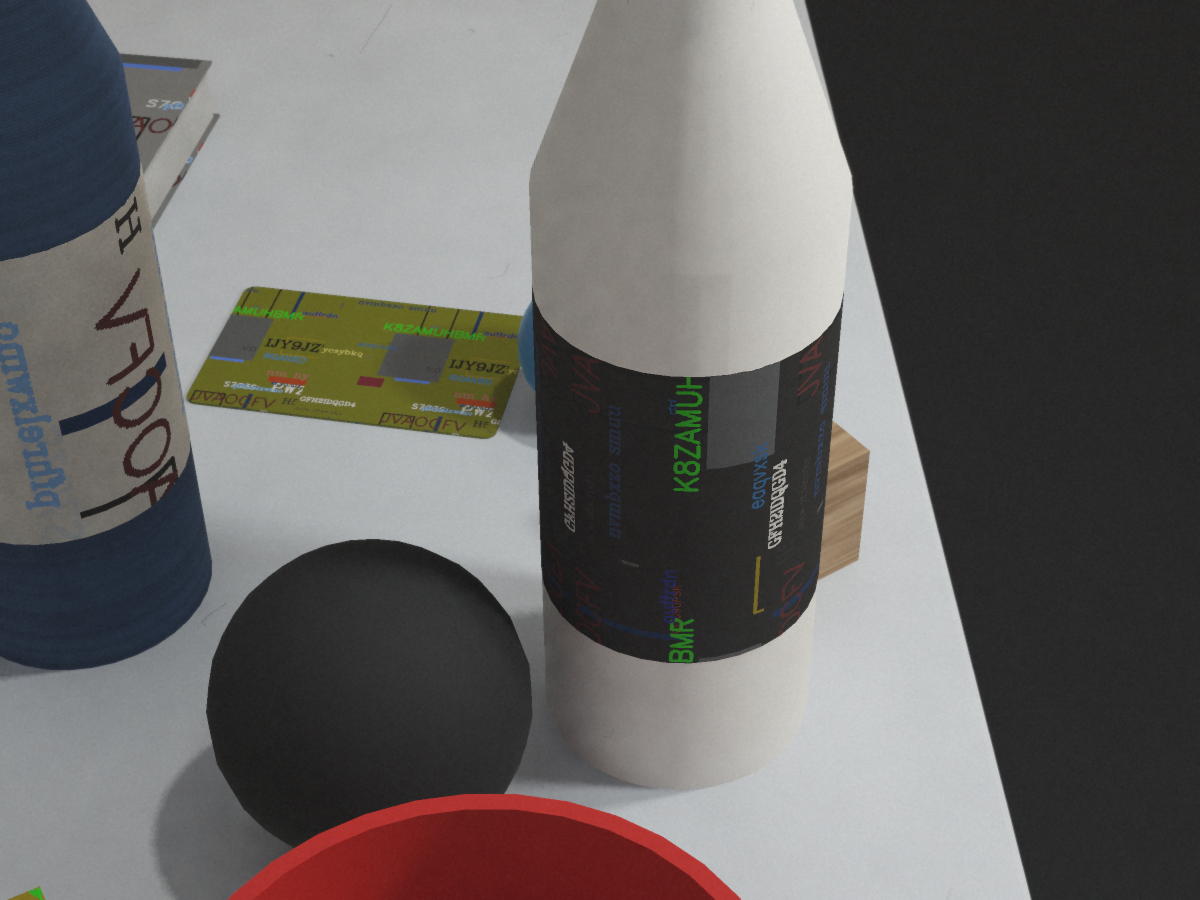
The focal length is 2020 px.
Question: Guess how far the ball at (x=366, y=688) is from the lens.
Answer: 38.4 cm

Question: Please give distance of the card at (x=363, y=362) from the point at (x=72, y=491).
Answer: 13.4 cm

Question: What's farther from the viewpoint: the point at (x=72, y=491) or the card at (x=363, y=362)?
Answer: the card at (x=363, y=362)

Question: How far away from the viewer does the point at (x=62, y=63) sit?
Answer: 38.6 cm

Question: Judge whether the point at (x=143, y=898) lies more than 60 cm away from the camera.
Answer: no

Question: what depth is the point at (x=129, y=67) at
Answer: 64.1 cm

